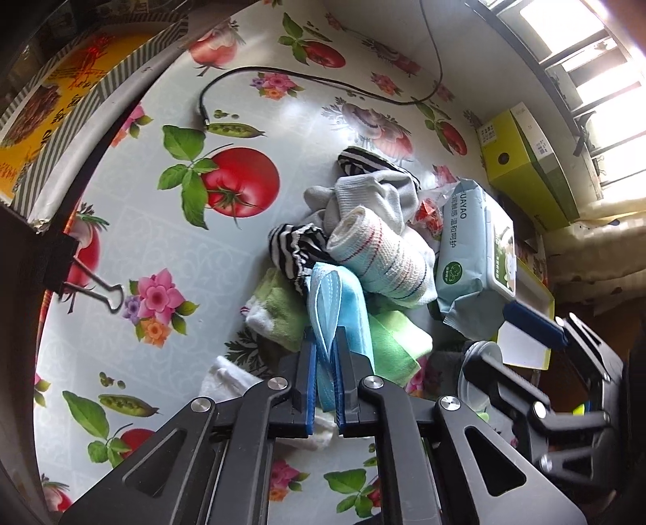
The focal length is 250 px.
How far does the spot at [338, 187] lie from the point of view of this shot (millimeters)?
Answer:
about 178 millimeters
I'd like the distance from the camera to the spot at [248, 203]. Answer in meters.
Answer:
about 0.190 meters
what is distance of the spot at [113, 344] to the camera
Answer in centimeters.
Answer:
about 13.3 centimeters
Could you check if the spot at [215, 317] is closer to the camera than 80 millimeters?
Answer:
no
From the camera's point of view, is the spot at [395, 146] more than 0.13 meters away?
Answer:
yes
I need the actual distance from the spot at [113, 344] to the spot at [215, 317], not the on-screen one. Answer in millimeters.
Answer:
about 91 millimeters
